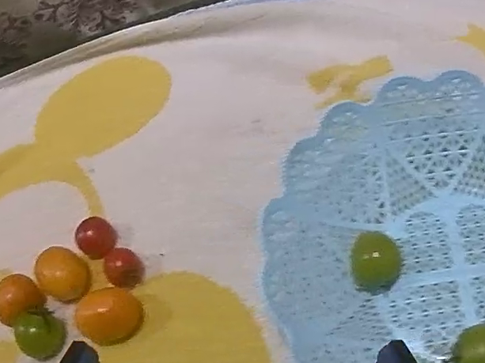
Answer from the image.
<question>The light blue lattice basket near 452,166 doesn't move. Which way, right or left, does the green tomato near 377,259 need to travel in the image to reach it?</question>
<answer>right</answer>
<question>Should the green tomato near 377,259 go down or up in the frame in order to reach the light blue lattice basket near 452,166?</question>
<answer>up</answer>
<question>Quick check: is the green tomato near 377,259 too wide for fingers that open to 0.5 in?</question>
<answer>yes</answer>
